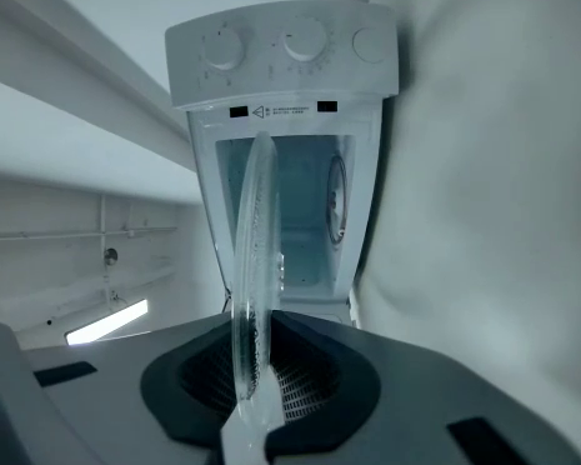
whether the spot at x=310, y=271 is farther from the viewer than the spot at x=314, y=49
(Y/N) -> Y
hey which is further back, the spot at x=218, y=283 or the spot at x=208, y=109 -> spot at x=218, y=283
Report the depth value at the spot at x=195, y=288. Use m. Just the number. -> 3.250
